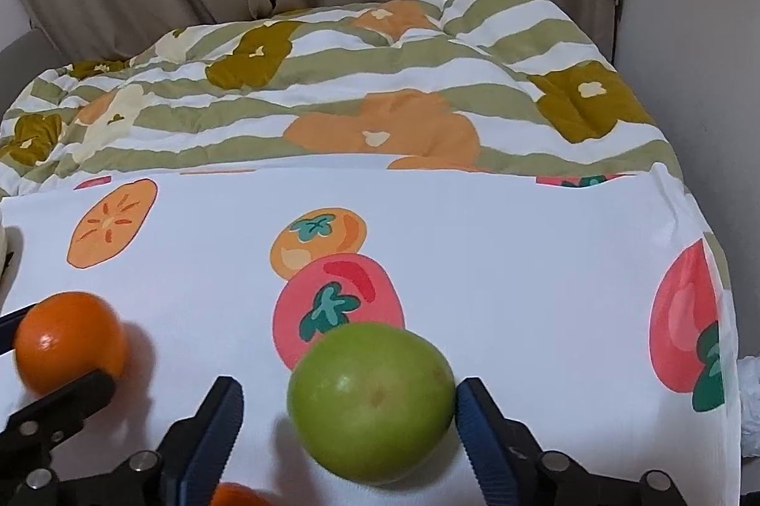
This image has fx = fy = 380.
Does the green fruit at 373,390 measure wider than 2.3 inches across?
no
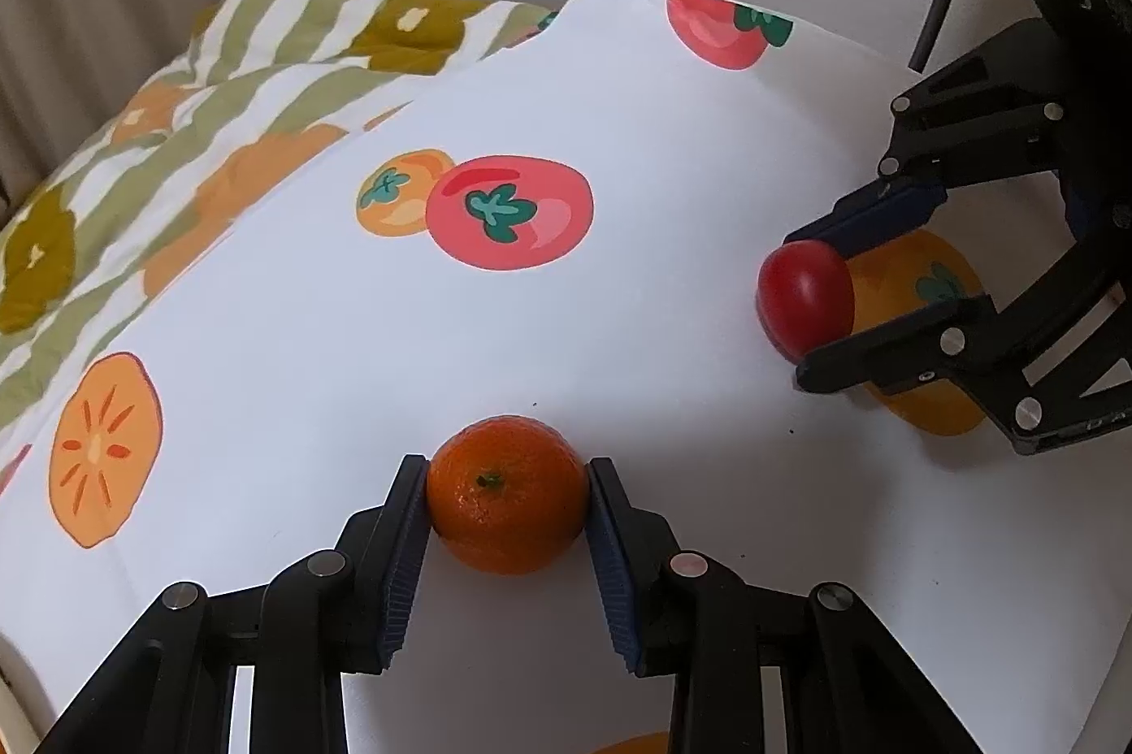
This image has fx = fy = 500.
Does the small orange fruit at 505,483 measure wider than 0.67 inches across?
yes
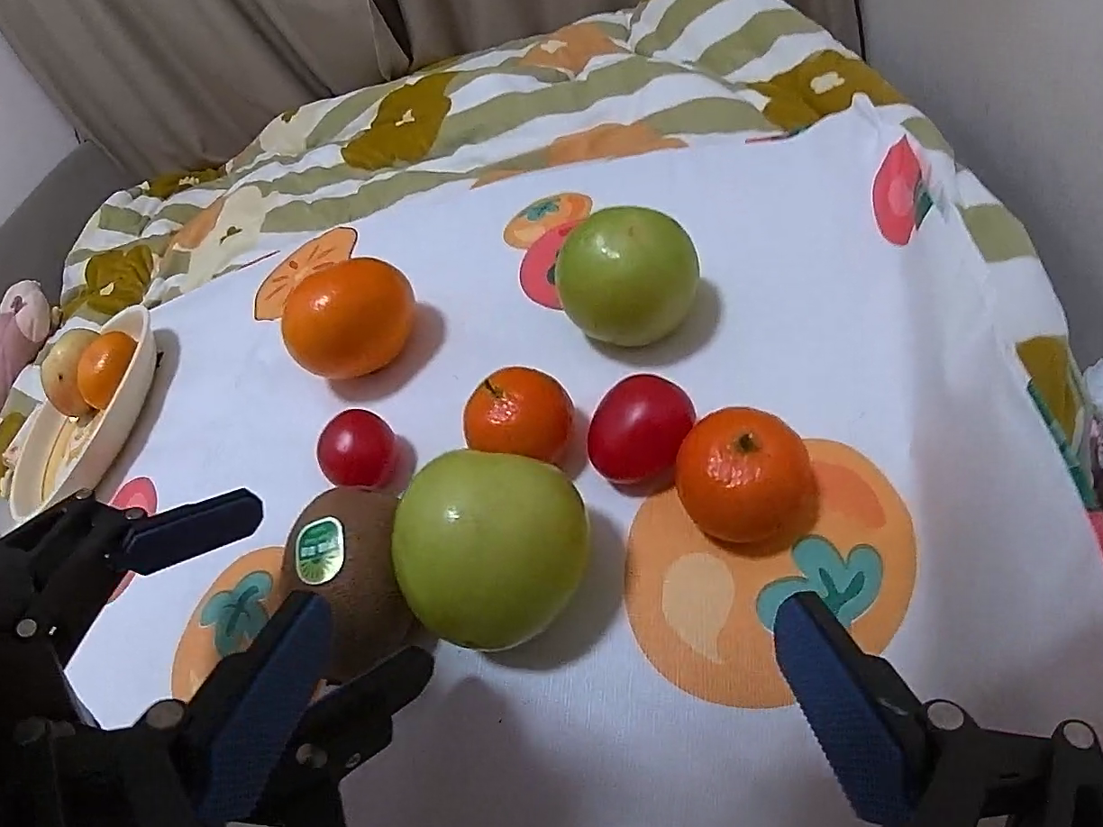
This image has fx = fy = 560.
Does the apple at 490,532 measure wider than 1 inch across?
yes
